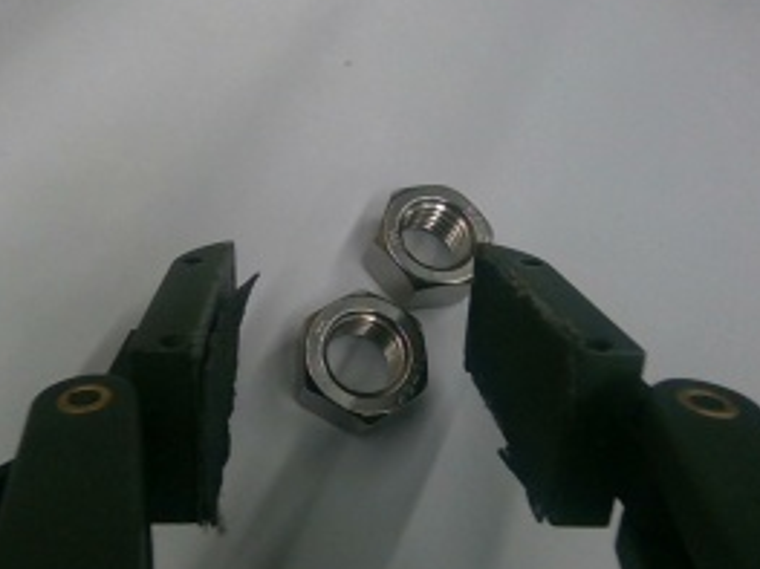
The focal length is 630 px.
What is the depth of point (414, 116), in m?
0.146
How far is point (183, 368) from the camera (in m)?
0.068
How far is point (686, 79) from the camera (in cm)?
16.2
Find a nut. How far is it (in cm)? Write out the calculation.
Position in the image: (362, 316)
Edges: (362, 293), (362, 428)
Size in the image = 428 - 293 = 135 px
Real size ≈ 2.3 cm
Distance from the camera = focal length * real size / size in the image = 630 * 2.3 / 135 = 10.7 cm
